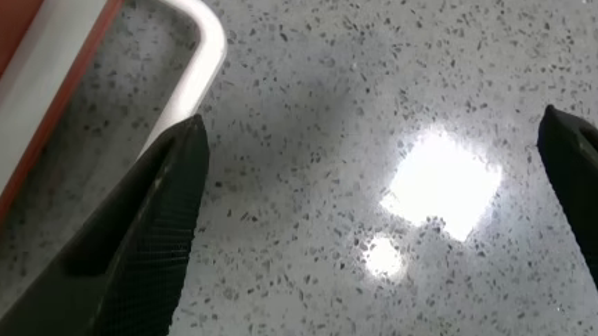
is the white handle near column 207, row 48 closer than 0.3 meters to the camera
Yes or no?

yes

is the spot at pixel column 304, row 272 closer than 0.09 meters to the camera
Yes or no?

no

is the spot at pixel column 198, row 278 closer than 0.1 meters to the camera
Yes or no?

no

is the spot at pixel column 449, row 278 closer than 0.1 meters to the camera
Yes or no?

no

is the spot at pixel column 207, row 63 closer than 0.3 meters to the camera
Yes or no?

yes

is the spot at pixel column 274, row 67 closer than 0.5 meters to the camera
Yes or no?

yes

